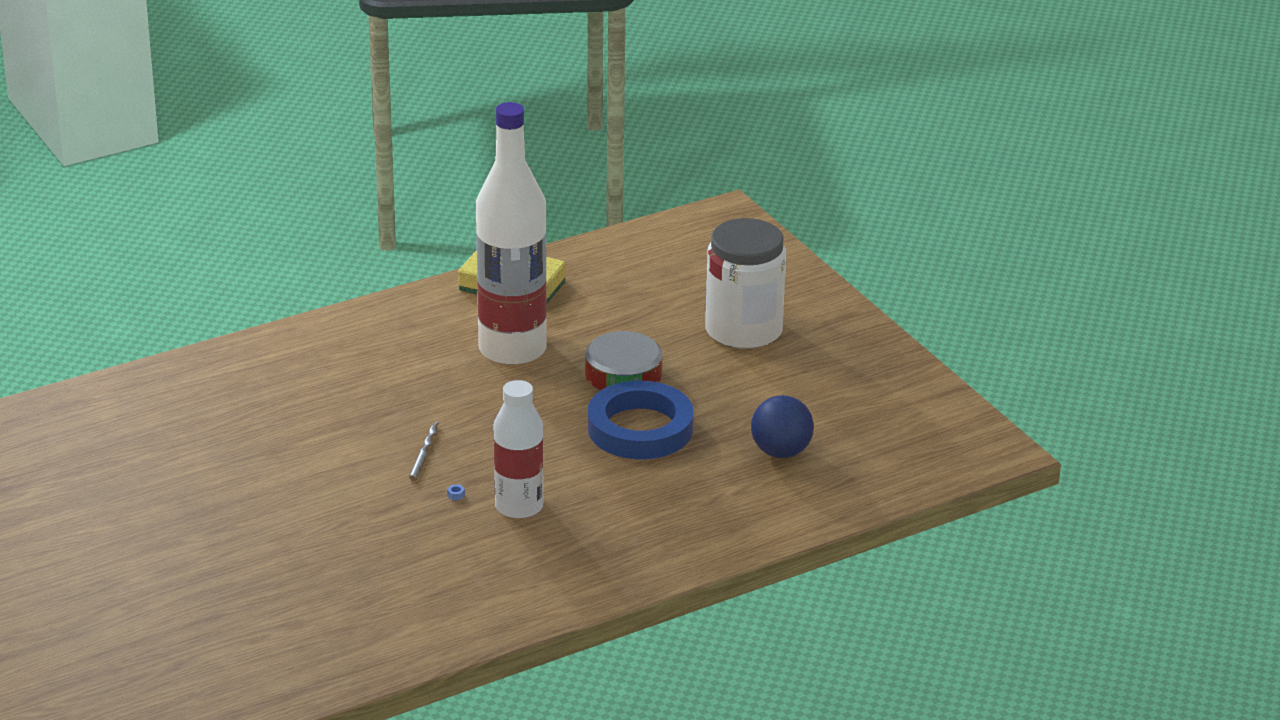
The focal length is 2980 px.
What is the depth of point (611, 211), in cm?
496.1
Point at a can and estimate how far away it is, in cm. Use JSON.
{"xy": [622, 359], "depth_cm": 325.2}
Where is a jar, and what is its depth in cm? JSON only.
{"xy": [745, 283], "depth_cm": 328.1}
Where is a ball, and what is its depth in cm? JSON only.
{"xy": [782, 426], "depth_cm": 311.9}
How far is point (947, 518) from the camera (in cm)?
311.4
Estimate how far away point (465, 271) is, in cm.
341.3
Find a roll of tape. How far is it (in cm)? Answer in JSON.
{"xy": [635, 439], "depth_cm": 314.6}
